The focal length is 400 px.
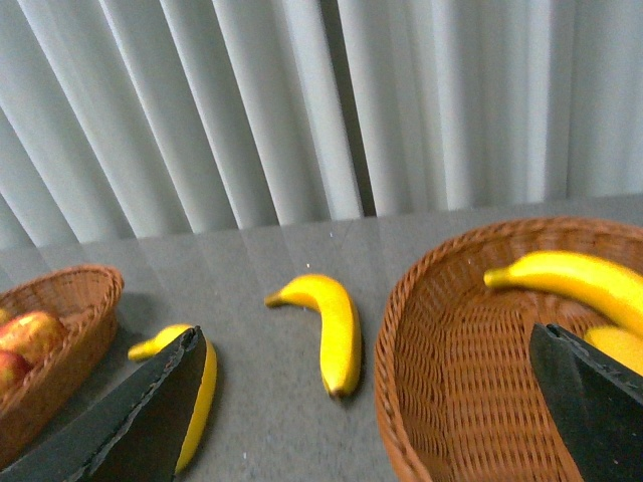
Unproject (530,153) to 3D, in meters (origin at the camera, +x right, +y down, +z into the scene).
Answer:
(0.297, -0.133, 0.566)

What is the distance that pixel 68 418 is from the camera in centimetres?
39.2

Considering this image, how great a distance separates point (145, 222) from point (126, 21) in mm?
356

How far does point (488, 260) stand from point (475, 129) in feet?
0.84

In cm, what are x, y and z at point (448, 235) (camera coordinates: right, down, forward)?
(17.1, -1.4, 54.3)

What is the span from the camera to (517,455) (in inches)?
10.08

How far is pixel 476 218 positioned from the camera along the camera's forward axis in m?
0.56

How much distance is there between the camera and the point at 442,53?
514 mm

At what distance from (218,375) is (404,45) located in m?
0.48

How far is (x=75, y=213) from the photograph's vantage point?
32.24 inches

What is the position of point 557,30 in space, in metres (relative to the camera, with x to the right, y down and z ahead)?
(0.282, -0.259, 0.476)

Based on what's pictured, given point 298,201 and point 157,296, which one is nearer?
point 157,296

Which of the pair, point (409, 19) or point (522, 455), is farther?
point (409, 19)

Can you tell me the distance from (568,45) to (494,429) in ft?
1.54

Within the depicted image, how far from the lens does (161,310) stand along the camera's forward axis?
538mm

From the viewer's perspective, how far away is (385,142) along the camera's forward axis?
60.1 cm

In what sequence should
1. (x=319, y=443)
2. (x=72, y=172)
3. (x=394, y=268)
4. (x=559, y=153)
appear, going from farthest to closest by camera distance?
(x=72, y=172) → (x=559, y=153) → (x=394, y=268) → (x=319, y=443)

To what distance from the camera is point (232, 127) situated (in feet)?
2.15

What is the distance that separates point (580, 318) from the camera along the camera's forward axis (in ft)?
1.11

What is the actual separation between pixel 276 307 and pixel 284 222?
253 millimetres

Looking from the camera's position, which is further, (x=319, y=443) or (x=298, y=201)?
(x=298, y=201)

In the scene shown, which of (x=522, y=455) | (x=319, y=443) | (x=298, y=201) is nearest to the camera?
(x=522, y=455)

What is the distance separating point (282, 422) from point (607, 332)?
0.848 ft
